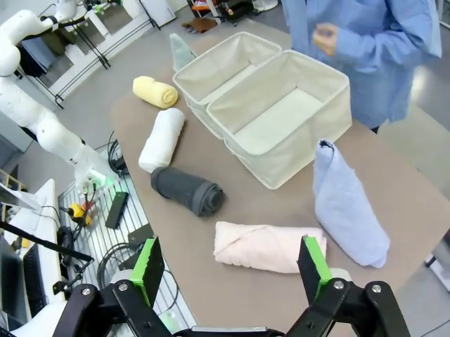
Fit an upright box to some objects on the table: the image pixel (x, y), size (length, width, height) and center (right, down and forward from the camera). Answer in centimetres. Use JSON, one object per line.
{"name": "light blue rolled towel", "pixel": [342, 206], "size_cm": [20.5, 8.3, 18.5], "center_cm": [21.9, 8.1, 39.8]}
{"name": "dark gray rolled towel", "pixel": [204, 197], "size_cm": [18.9, 7.7, 7.5], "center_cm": [-9.3, 5.8, 61.9]}

